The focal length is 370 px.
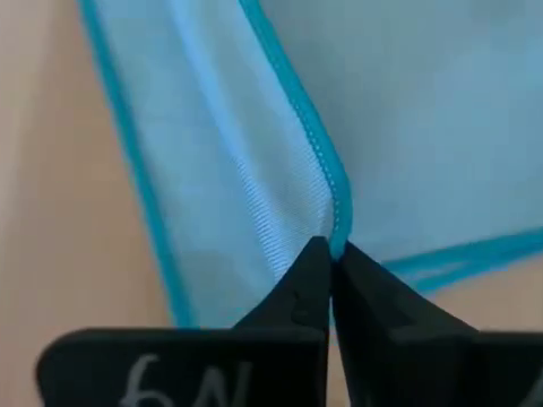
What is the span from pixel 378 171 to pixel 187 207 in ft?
0.268

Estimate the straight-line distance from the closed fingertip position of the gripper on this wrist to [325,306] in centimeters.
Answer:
3.9

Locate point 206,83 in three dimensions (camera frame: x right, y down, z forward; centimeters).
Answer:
(-2.7, -5.1, 15.6)

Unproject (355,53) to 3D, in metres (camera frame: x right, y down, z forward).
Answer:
(0.037, -0.065, 0.158)

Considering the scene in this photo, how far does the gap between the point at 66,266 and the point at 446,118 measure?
17.1 centimetres

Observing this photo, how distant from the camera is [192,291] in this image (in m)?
0.150

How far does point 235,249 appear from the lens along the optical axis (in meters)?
0.150

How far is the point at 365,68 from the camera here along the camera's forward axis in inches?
6.20

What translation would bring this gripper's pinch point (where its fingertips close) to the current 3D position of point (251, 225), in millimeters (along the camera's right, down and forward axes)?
(-24, -9, 43)

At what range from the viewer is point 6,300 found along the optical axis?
15.4cm

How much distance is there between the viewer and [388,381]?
2.17 inches

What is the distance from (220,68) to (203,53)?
0.033 ft

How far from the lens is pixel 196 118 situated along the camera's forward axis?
0.157 meters

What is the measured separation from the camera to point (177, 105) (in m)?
0.158

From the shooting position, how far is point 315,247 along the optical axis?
0.103 meters

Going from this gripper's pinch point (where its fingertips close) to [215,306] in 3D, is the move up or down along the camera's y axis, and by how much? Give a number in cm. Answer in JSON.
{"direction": "down", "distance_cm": 2.3}

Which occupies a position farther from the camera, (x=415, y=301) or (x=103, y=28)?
(x=103, y=28)

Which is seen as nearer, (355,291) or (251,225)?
(355,291)

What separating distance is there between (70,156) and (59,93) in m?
0.028

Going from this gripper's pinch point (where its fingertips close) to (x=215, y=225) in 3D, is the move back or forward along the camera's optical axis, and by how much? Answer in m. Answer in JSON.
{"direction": "forward", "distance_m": 0.043}

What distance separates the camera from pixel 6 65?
0.162 metres

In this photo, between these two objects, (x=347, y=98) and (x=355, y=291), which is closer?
(x=355, y=291)

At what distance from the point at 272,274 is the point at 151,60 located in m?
0.104

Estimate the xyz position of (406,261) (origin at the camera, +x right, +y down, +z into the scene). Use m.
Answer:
(0.056, 0.024, 0.149)

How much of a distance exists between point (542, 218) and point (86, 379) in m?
0.173
